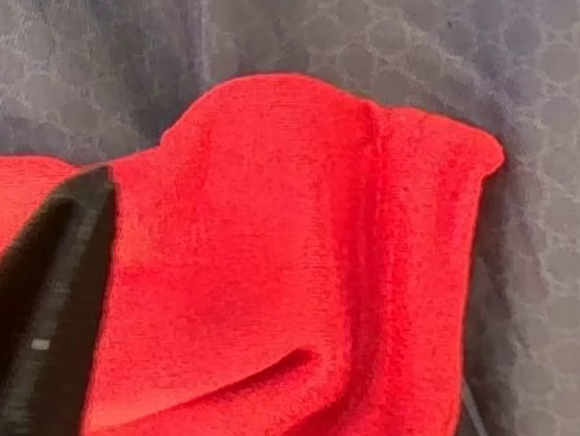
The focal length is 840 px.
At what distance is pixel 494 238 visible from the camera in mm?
165

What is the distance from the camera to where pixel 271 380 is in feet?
0.51

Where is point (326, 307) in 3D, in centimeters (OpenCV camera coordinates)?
(0.6, 1.6, 15.2)

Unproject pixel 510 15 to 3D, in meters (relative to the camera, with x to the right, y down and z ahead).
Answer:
(0.041, -0.038, 0.159)

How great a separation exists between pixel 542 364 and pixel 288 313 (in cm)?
5.5

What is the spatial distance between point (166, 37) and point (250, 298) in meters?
0.05

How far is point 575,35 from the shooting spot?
6.25 inches

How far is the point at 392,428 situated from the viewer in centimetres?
15.4

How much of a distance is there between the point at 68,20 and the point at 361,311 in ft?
0.26

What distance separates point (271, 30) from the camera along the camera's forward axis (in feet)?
0.52

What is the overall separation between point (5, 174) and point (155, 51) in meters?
0.04

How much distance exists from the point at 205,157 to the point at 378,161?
33mm

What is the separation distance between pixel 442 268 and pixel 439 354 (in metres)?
0.02

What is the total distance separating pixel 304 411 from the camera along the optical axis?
0.16m

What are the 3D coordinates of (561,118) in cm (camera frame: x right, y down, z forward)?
(5.1, -1.9, 16.1)

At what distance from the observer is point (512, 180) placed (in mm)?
163

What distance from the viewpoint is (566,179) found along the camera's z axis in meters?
0.16

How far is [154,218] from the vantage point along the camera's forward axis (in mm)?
159
